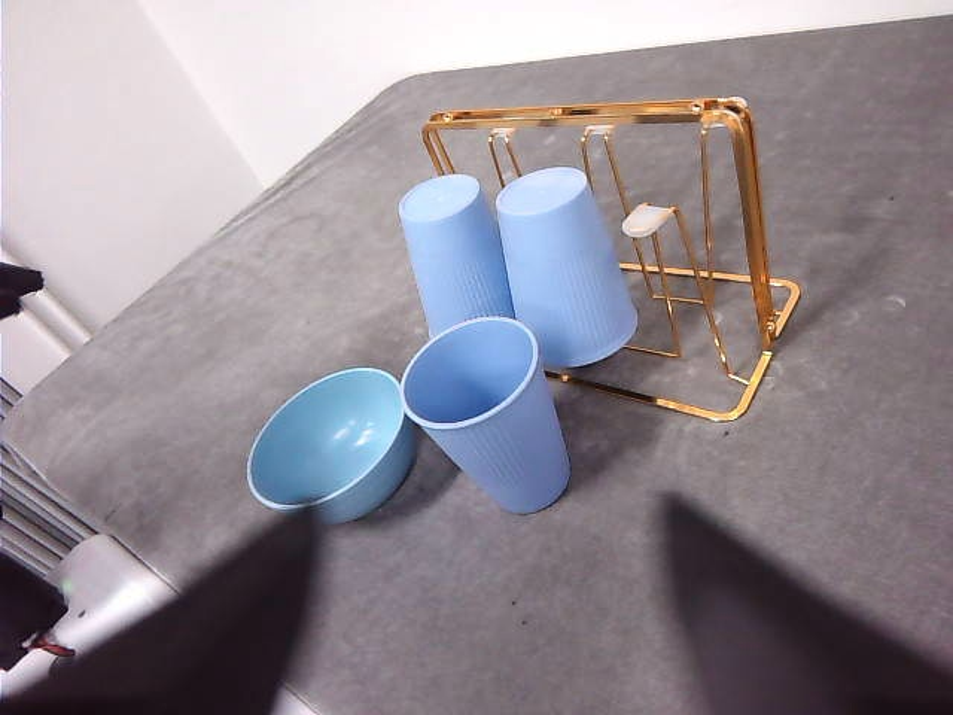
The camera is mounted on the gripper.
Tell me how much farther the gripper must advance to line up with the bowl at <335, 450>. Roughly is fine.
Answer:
Still 34 centimeters.
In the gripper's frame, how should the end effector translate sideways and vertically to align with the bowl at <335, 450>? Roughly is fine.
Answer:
Shift 12 centimeters left and 18 centimeters down.
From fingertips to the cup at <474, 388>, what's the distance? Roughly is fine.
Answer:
I estimate 30 centimeters.
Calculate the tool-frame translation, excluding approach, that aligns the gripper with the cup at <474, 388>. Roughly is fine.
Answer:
Shift 1 centimeter left and 10 centimeters down.
